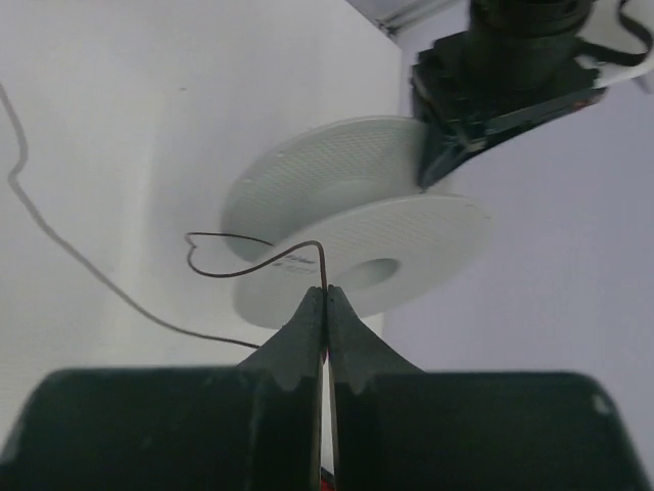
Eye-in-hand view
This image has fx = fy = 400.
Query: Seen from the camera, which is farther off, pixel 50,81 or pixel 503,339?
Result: pixel 503,339
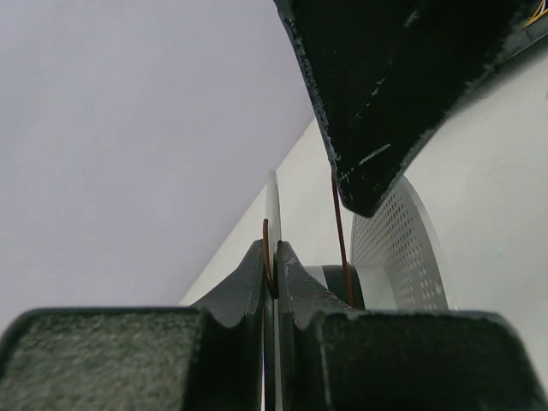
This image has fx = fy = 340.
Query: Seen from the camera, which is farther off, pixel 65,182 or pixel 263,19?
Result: pixel 263,19
